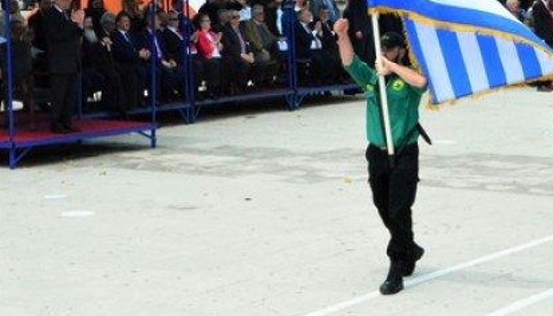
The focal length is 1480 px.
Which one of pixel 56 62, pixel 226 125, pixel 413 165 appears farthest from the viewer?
pixel 226 125

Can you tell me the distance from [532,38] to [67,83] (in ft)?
28.5

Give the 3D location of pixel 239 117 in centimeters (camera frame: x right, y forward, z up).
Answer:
(-56, 2233, 61)

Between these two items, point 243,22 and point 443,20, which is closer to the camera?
point 443,20

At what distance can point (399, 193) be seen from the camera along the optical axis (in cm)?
1010

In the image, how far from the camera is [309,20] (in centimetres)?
2415

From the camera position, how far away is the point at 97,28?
20.8 meters

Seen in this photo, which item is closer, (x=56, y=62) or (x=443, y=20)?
(x=443, y=20)

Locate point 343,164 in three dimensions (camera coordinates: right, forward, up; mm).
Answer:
(761, 16857, -69)

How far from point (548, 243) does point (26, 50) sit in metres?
9.10

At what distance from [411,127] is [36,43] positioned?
1069 centimetres

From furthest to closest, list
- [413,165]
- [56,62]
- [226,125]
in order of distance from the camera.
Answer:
[226,125] > [56,62] > [413,165]

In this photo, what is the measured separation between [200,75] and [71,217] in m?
8.44

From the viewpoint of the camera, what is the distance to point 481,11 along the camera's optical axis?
34.1 ft

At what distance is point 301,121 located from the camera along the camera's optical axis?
71.3 feet

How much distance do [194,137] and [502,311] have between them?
34.7ft

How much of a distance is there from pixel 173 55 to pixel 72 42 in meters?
3.71

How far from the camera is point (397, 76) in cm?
1011

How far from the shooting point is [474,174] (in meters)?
15.8

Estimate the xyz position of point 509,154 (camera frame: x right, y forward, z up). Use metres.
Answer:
(2.75, 17.41, 0.04)

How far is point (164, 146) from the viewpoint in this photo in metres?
18.8

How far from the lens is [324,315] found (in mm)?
9609

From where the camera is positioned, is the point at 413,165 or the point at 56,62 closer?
the point at 413,165
